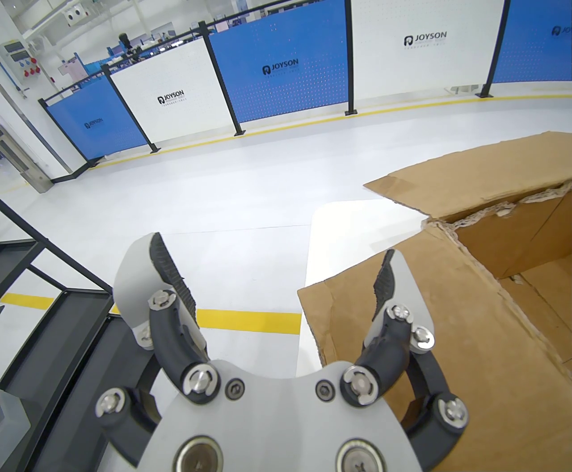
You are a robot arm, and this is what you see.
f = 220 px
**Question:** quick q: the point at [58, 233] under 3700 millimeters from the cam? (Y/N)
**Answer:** Y

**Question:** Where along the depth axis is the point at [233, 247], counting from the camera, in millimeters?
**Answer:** 1389 millimeters

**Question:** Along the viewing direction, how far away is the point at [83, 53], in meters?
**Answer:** 4.85 meters

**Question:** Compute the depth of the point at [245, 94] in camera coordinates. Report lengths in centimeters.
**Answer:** 246 centimeters

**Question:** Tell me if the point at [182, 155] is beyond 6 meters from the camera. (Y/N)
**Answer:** N

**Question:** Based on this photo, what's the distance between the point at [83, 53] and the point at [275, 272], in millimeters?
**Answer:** 7928 millimeters

